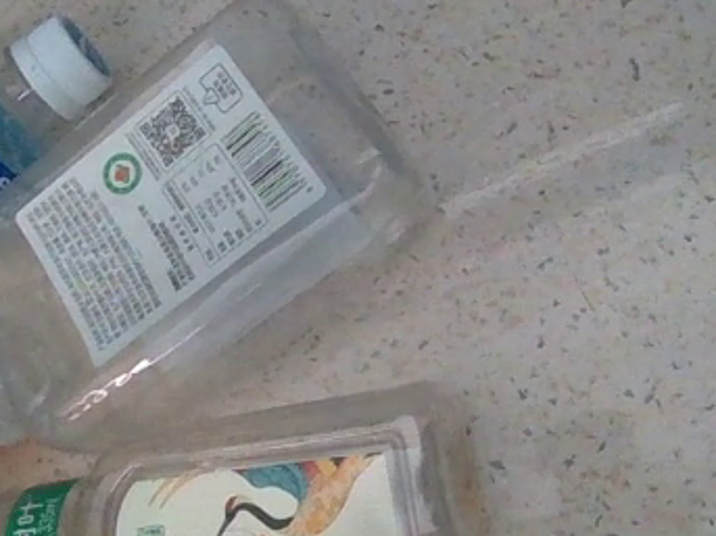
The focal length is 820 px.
depth of the point at <639, 509>: 24 centimeters
viewer distance to the point at <591, 232>: 26 centimeters
the point at <32, 7> distance to camera: 33 centimeters
the point at <282, 495> depth: 20 centimeters
larger camera distance the point at <94, 3> or the point at <222, 514>: the point at <94, 3>
the point at <522, 512> distance from viewpoint: 24 centimeters
3D dist the point at <591, 232> to the point at <282, 495>: 13 centimeters
distance between the point at <639, 509> and the point at <522, 512>: 3 centimeters
